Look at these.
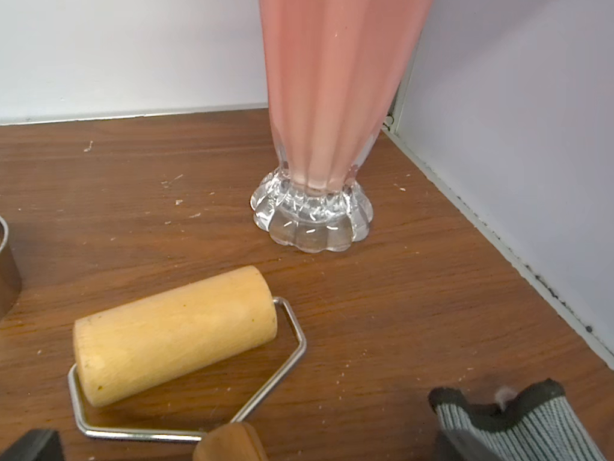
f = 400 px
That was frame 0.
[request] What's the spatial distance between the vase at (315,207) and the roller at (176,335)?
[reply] 5.9 in
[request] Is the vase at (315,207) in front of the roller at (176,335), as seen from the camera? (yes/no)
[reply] no
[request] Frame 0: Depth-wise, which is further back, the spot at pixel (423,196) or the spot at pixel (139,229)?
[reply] The farther one is the spot at pixel (423,196).
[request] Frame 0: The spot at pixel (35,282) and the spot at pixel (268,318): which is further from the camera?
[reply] Looks like the spot at pixel (35,282).
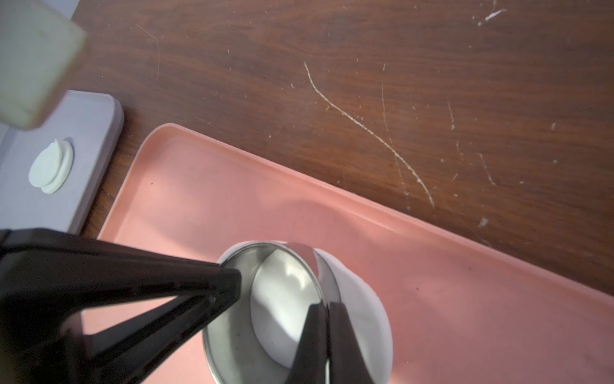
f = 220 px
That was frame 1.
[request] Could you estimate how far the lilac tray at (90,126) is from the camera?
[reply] The lilac tray at (90,126) sits about 9.4 in away.
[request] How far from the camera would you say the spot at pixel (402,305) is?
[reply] It's about 4.3 in away.
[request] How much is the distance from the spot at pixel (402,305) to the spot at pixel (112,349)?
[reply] Estimated: 4.9 in.
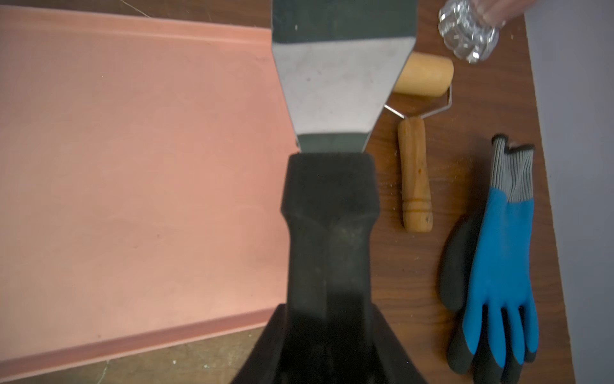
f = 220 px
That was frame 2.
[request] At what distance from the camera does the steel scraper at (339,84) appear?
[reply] Estimated at 2.4 in.
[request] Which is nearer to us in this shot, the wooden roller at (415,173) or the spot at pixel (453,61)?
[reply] That would be the wooden roller at (415,173).
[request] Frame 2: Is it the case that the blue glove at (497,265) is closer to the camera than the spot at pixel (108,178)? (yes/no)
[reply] no
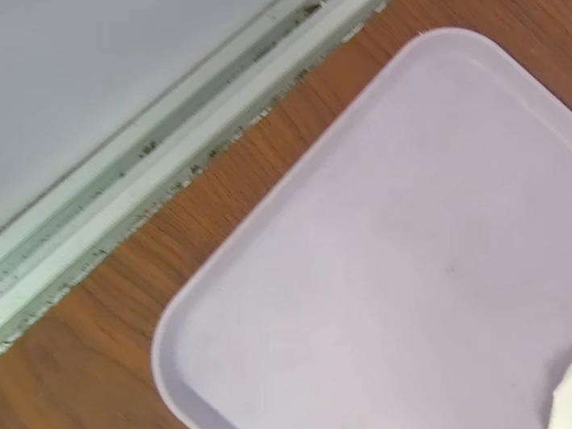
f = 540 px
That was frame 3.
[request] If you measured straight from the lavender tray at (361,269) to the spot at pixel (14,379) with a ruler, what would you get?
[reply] It's about 6.2 in.
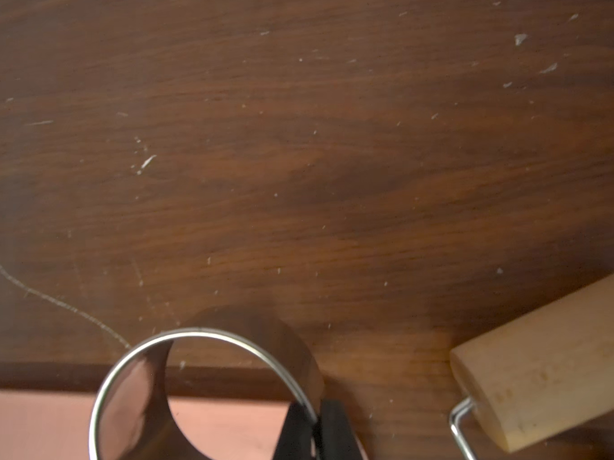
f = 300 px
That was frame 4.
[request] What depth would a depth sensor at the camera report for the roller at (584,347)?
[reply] Close to 4.4 in.
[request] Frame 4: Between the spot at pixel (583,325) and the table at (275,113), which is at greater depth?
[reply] I'd go with the table at (275,113).
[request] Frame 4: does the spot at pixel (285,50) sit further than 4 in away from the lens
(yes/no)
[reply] yes
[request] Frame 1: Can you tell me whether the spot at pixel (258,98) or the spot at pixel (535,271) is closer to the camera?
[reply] The spot at pixel (535,271) is in front.
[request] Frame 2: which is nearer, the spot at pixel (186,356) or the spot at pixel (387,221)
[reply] the spot at pixel (186,356)
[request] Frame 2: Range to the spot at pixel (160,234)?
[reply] 7.6 in, roughly.
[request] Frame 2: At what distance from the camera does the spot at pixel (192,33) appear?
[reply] Roughly 9.6 in from the viewpoint.
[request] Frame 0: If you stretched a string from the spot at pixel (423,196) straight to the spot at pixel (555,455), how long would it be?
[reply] The distance is about 9.5 in.
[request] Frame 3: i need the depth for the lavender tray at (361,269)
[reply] 10.7 in.
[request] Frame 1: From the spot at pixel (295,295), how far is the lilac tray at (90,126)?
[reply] Roughly 11.6 in in a straight line.
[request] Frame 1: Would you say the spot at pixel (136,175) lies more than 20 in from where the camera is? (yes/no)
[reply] no
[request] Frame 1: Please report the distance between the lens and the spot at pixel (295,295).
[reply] The depth is 4.5 in.
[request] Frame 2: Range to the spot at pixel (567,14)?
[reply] Its depth is about 13.6 in.
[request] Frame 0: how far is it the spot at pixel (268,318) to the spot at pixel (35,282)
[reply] Just about 6.4 in.
